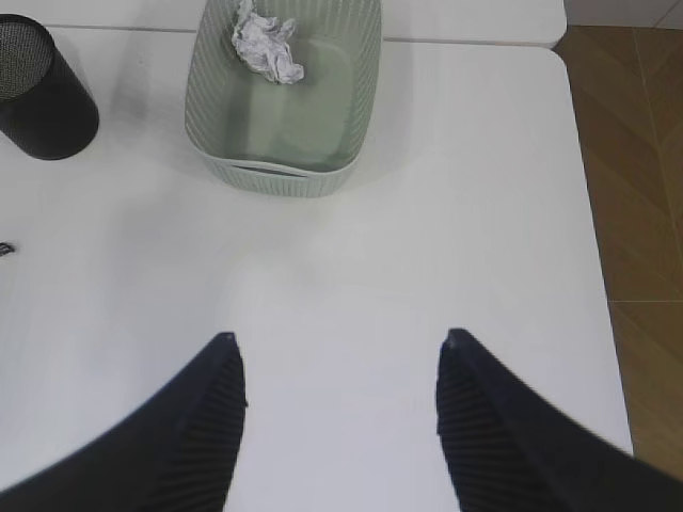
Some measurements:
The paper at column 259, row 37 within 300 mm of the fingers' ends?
no
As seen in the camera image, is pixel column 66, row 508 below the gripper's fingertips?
yes
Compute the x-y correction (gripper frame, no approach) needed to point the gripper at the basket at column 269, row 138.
61 mm left; 54 mm down
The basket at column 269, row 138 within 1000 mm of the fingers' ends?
yes
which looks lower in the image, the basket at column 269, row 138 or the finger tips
the finger tips
